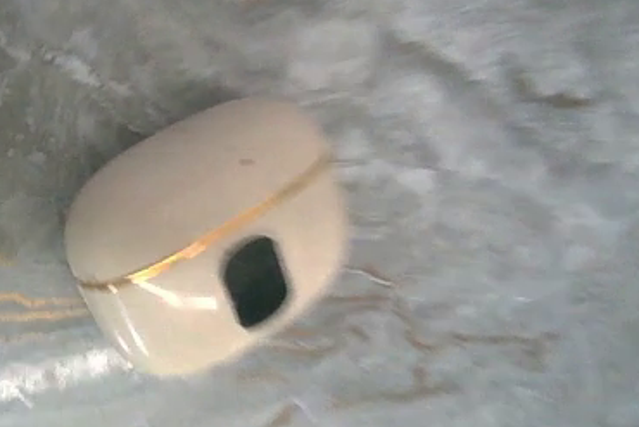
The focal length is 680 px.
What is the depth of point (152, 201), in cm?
11.5
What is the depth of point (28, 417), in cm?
13.8
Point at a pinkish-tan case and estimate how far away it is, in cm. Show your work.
Location: (209, 234)
Edge pixels: (89, 303), (334, 169)
Size in the image = √((334 − 89)² + (303 − 169)²) = 279 px
Actual size ≈ 5.2 cm
Distance from the camera = focal length × actual size / size in the image = 680 × 5.2 / 279 = 12.7 cm
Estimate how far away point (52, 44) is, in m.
0.120
